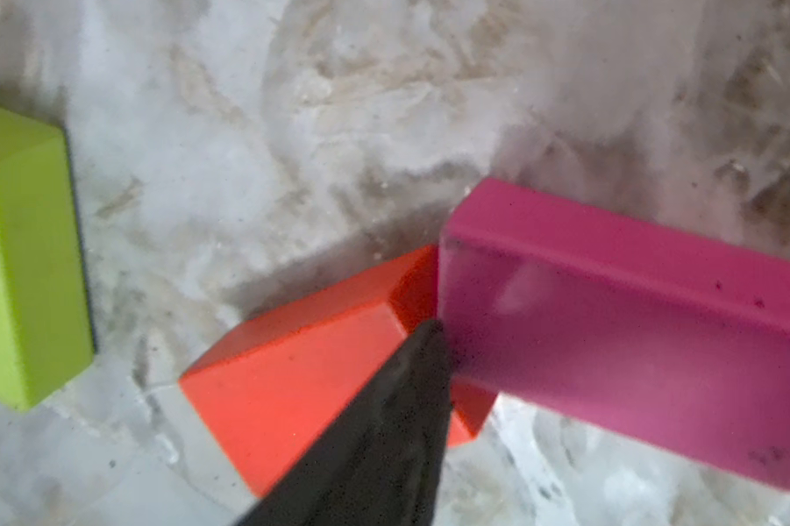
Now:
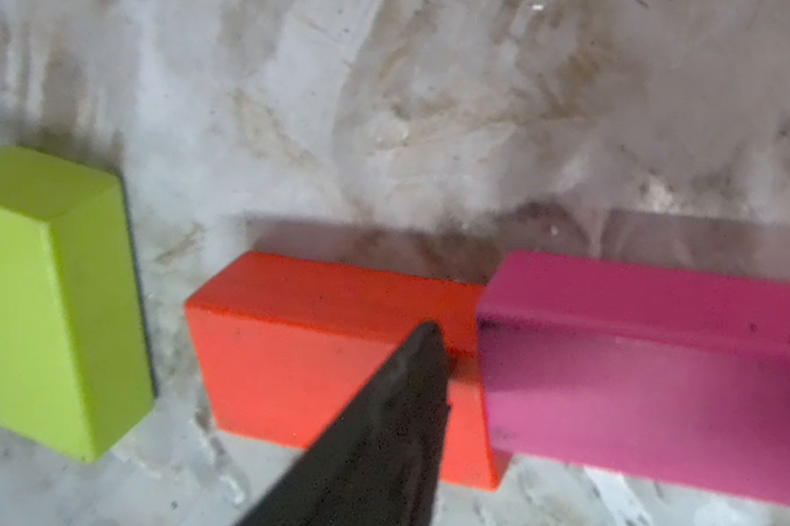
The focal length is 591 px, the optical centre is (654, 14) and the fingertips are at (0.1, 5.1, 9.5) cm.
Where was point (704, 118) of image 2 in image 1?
[606, 81]
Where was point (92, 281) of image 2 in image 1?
[30, 229]
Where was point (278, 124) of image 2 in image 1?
[210, 81]
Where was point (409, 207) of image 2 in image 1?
[332, 165]
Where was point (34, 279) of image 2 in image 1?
out of view
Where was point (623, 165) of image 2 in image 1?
[532, 126]
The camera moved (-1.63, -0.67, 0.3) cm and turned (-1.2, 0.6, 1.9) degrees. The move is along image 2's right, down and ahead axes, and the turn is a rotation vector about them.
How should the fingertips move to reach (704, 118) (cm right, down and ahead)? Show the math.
In image 1: (606, 81)
Lens distortion: small
Corrected for the turn = (606, 81) rotated by (1.2, -0.6, -1.9) degrees = (602, 70)
Disparity in x = 602 − 704 = -102 px
Pixels from centre = 602 − 654 = -52 px
Depth = (focal length × move right − pixels from centre × move ahead) ÷ disparity = (591 × (-1.63) − (-52) × 0.3) ÷ (-102) = (-963.33 − (-15.6)) ÷ (-102) = -947.73 ÷ (-102) = 9.3 cm
Right of the camera = (x − centre x) × depth ÷ focal length = (704 − 654) × 9.3 ÷ 591 = 0.8 cm
Down from the camera = (y − centre y) × depth ÷ focal length = (118 − 14) × 9.3 ÷ 591 = 1.6 cm
From the fingertips = (right, down, depth) − fingertips = (0.8, 1.6, 9.3) − (0.1, 5.1, 9.5) = (0.7, -3.5, -0.2) cm
Between the fingers? no
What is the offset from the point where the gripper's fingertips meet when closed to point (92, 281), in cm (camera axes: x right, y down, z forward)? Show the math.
In image 1: (30, 229)
Lens distortion: small
Corrected for the turn = (30, 229) rotated by (1.2, -0.6, -1.9) degrees = (29, 238)
Disparity in x = 29 − 92 = -63 px
Pixels from centre = 29 − 654 = -625 px
Depth = (focal length × move right − pixels from centre × move ahead) ÷ disparity = (591 × (-1.63) − (-625) × 0.3) ÷ (-63) = (-963.33 − (-187.5)) ÷ (-63) = -775.83 ÷ (-63) = 12.3 cm
Right of the camera ≈ -11.7 cm
Down from the camera ≈ 5.2 cm
From the fingertips = (right, down, depth) − fingertips = (-11.7, 5.2, 12.3) − (0.1, 5.1, 9.5) = (-11.8, 0.1, 2.8) cm
Between the fingers? no
